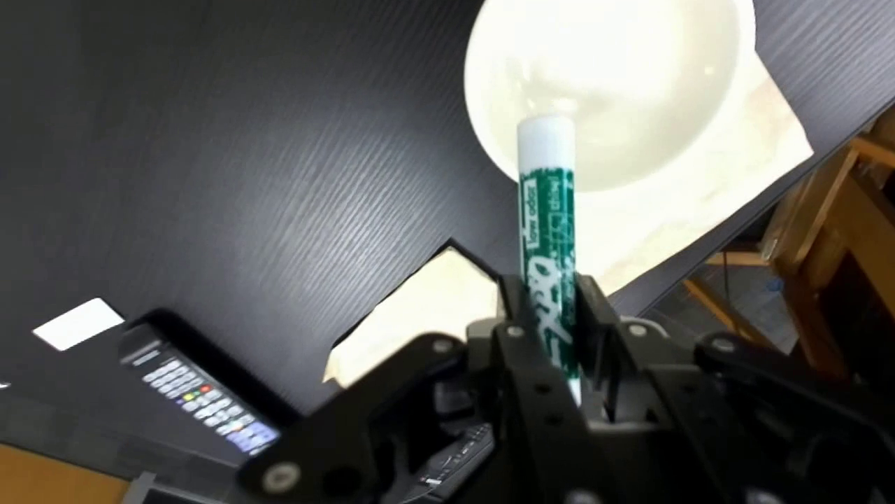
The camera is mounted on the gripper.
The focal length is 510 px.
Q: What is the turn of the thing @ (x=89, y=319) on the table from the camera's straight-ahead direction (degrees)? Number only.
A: 62
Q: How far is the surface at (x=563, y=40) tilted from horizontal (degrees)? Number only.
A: 6
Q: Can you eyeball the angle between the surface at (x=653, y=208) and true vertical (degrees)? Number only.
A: 89
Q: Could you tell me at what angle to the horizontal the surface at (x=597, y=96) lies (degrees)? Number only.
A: 14
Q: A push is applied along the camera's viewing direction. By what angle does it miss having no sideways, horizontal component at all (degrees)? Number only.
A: 35
